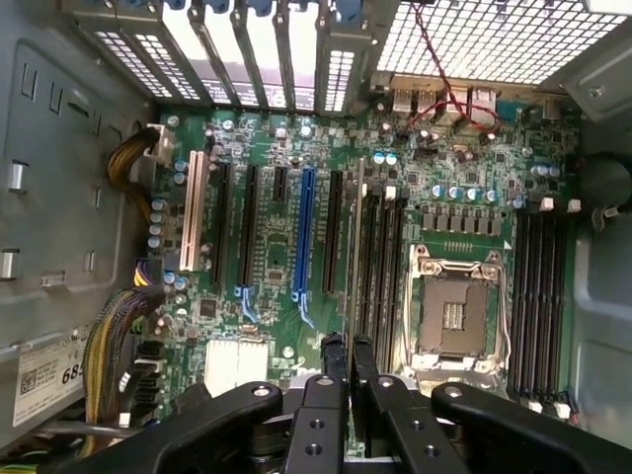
[request] Would you say the surface at (382, 60) is behind the surface at (110, 318), depth-wise, from the camera's view?
[reply] Yes.
[request] What's the distance from my viewpoint to the surface at (408, 370) (centimeters)?
[reply] Looks like 28.3 cm.
[request] What's the distance from my viewpoint to the surface at (52, 216) (centimeters)?
[reply] Depth: 19.2 cm.
[request] Could you estimate how far the surface at (383, 214) is from the camera (centimeters)?
[reply] The surface at (383, 214) sits about 28.9 cm away.
